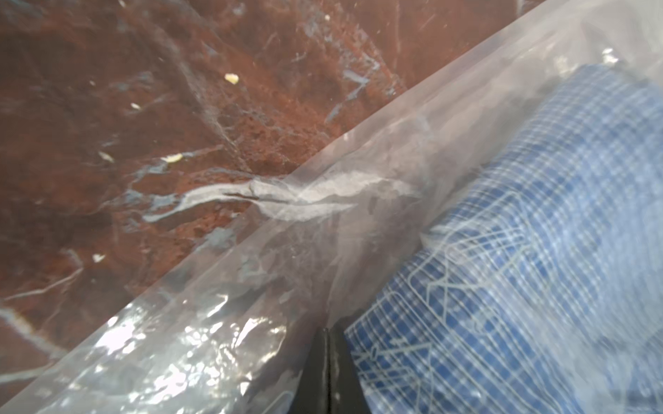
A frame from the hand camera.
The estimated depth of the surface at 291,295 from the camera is 11.0 centimeters.
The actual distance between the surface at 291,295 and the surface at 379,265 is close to 4.6 centimeters.
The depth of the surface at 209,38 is 8.8 centimeters.
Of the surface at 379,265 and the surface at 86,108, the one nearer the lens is the surface at 86,108.
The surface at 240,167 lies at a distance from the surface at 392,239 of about 8.0 centimeters.
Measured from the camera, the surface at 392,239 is 12.2 centimeters away.
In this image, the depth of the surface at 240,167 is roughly 9.7 centimeters.
